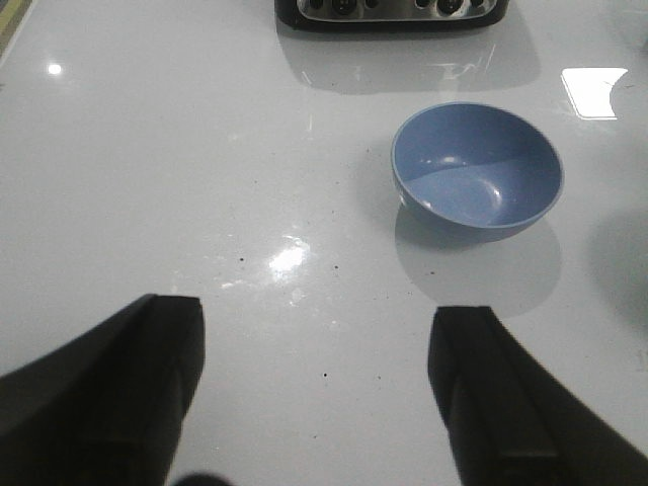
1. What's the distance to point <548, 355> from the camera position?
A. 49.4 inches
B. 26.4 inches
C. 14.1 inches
C.
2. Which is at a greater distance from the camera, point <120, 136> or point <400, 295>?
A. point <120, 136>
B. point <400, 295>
A.
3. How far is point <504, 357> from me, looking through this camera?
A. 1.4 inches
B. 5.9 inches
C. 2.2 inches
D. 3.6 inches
D.
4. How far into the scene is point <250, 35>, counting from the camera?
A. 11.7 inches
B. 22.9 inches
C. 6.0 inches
B.
